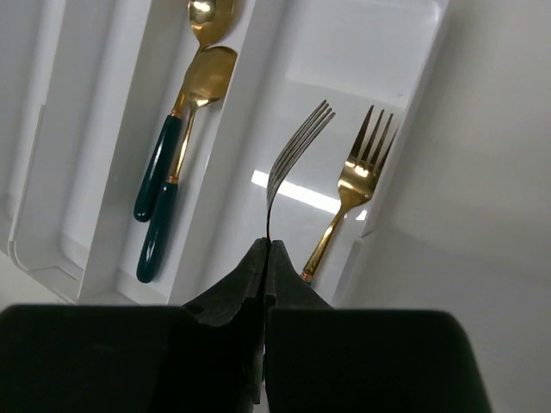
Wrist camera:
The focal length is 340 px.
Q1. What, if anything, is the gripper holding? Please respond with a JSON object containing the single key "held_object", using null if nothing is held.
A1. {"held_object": "fork"}

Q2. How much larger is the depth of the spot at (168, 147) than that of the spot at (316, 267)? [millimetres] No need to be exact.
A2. 39 mm

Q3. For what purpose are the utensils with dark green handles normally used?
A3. Scooping and eating food

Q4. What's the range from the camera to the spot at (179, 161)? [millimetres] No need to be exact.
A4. 242 mm

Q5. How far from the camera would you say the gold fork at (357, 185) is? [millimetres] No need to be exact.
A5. 196 mm

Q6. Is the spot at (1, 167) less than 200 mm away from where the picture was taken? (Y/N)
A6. N

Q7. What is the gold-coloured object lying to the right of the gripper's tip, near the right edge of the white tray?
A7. A fork

